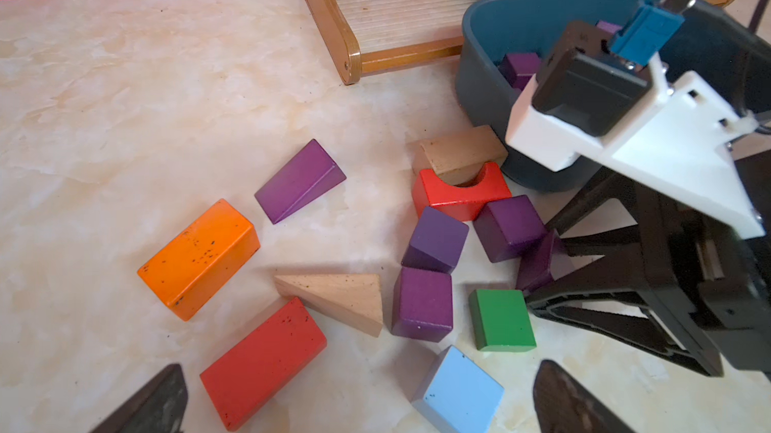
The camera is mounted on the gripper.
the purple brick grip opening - 3.2 centimetres.
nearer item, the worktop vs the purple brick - The purple brick.
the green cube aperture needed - 3.2 centimetres.
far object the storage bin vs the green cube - The storage bin.
